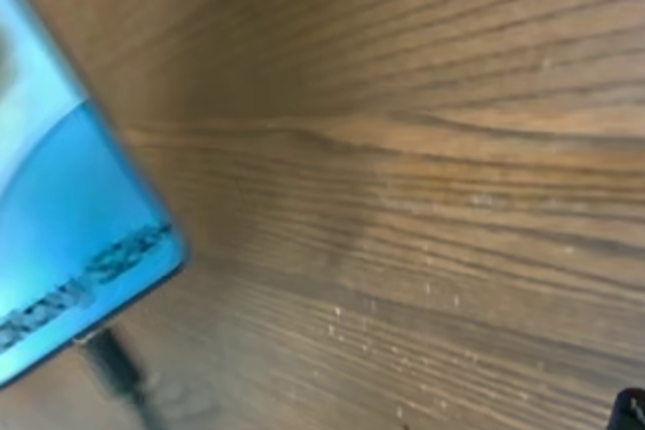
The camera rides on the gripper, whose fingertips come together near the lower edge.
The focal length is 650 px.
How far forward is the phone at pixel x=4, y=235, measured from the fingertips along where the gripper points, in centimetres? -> The phone at pixel x=4, y=235 is 8.3 centimetres ahead.
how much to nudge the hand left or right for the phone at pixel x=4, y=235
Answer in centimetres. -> Roughly 7.9 centimetres to the left for the phone at pixel x=4, y=235.
